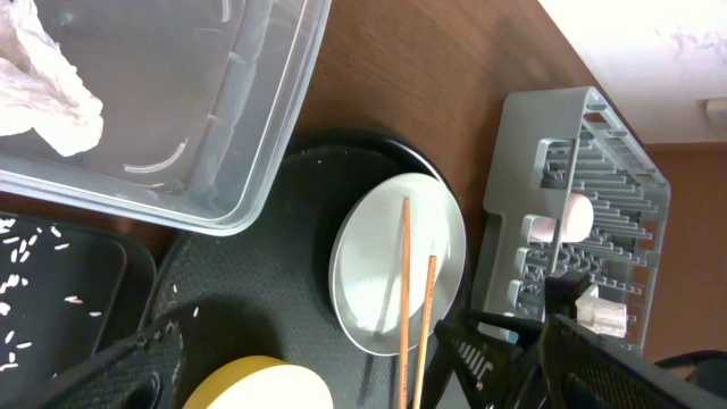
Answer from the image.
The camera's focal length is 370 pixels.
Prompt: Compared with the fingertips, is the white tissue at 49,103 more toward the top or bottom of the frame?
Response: top

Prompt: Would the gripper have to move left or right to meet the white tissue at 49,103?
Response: left

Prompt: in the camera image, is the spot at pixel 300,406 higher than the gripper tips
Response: no

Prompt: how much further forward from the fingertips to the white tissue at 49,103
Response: 9.6cm

